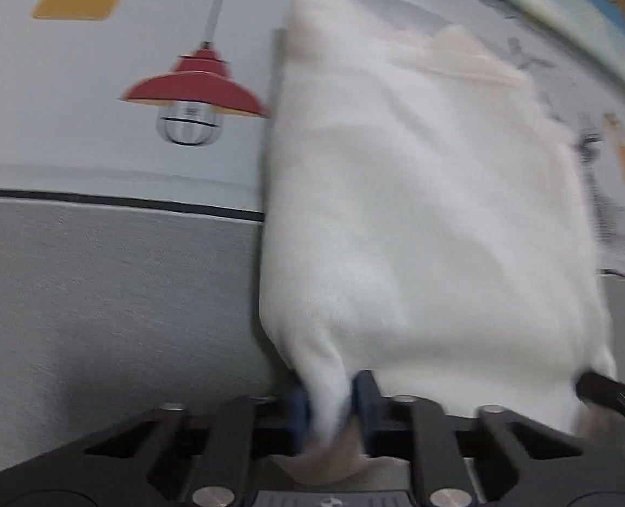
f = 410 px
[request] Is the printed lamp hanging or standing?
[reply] Hanging
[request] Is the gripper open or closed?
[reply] The gripper is closed on part of the cloth.
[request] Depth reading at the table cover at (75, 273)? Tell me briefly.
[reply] The table cover at (75, 273) sits about 15.4 cm away.
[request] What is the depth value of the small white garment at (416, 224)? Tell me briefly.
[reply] 16.5 cm or so.
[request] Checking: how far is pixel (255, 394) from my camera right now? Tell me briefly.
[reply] I'd estimate 16.7 cm.
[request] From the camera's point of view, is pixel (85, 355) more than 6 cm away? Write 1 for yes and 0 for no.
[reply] 1
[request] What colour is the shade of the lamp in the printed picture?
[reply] Dark red
